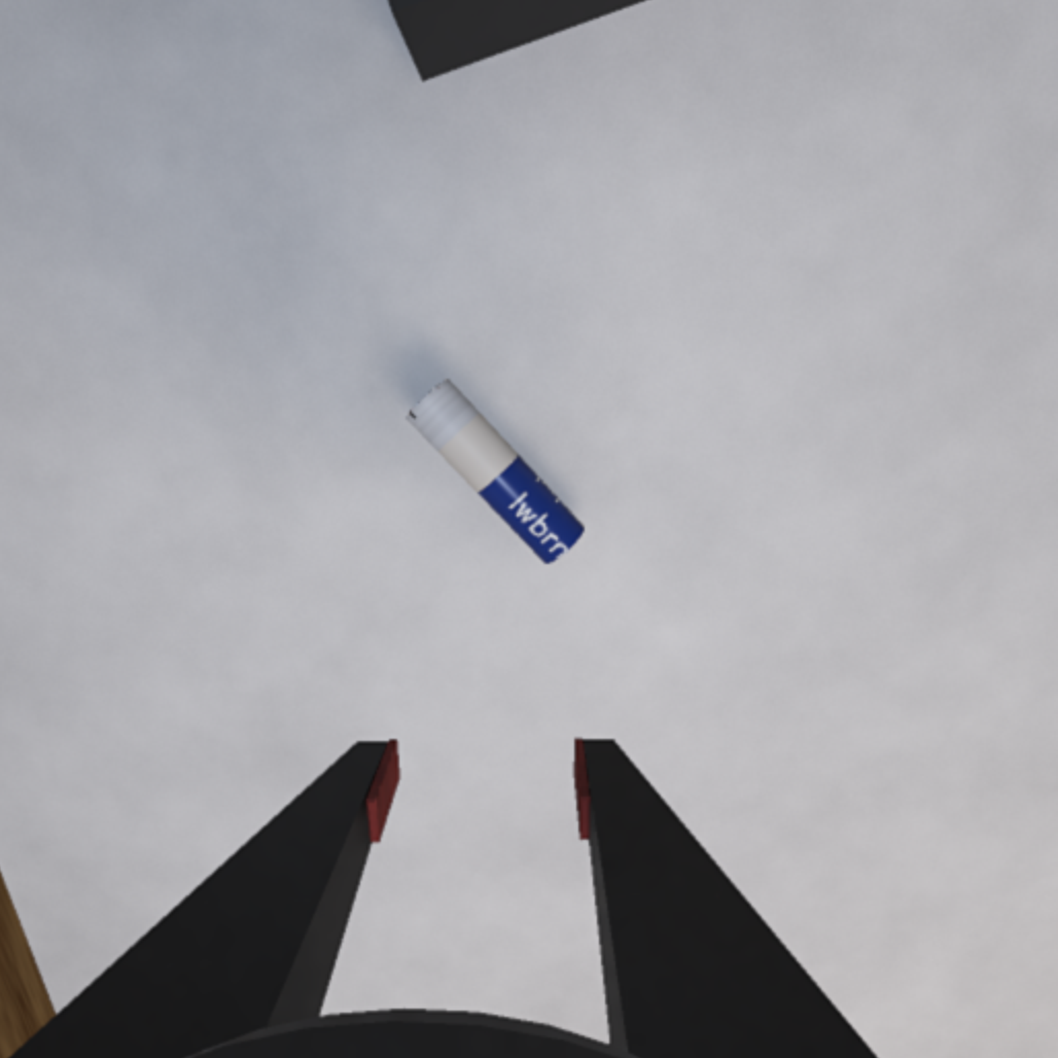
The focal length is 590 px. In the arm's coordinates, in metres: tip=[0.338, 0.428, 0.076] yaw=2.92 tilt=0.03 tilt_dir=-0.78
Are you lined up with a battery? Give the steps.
Battery: at (495, 472)
Where the gripper would land: (512, 591)
Error right in the image ≈ -0.004 m
Error up in the image ≈ 0.046 m
Image right, in the arm's axes = (cos(yaw), sin(yaw)) = (cos(2.92), sin(2.92)) = (-0.976, 0.220)
Image up, in the arm's axes = (-sin(yaw), cos(yaw)) = (-0.220, -0.976)
Move = error right × image right + error up × image up = -0.004 × (-0.976, 0.220) + 0.046 × (-0.220, -0.976) = (-0.006, -0.046) m
Goal = tip + move = (0.338, 0.428) + (-0.006, -0.046) = (0.332, 0.382) m
Length of the move = √((-0.006)² + (-0.046)²) = 0.046 m
Lined up (within 0.02 m)? 0.046 ≥ 0.02, so no
